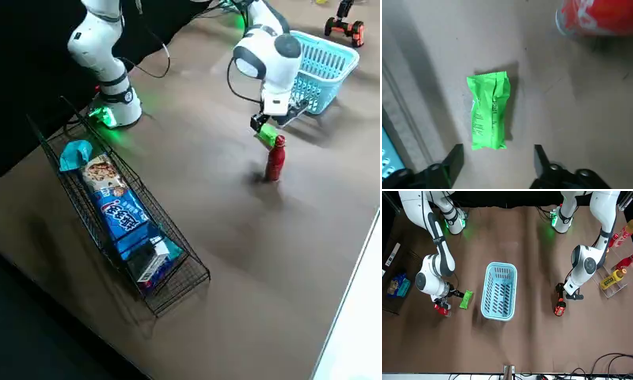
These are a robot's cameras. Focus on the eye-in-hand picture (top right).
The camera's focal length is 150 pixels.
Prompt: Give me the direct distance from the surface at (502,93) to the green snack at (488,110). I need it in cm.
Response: 2.8 centimeters.

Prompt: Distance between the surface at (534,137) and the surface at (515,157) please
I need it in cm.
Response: 5.1 centimeters.

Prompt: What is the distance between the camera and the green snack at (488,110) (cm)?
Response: 19.8 centimeters.

